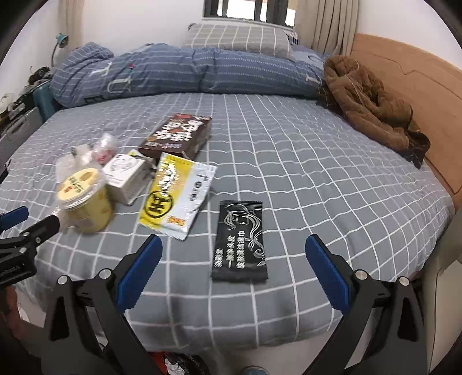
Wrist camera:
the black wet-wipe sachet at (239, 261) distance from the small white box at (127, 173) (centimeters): 19.7
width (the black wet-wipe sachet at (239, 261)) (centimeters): 5.8
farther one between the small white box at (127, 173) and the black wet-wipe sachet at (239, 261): small white box
